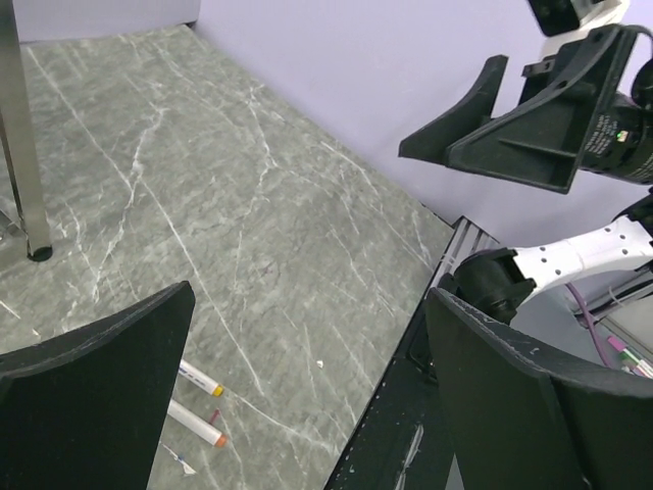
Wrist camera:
Seen from the camera, of the spot at 209,308 and the spot at 99,121 the further one is the spot at 99,121.
The range from the camera to the spot at 298,116 is 795 millimetres.
The scene depth at the spot at 256,365 is 444 millimetres.
From the camera's viewpoint, the farther of the spot at 652,157 and the spot at 88,53 is the spot at 88,53.
Measured from the camera, the spot at 231,87 is 760 millimetres away.
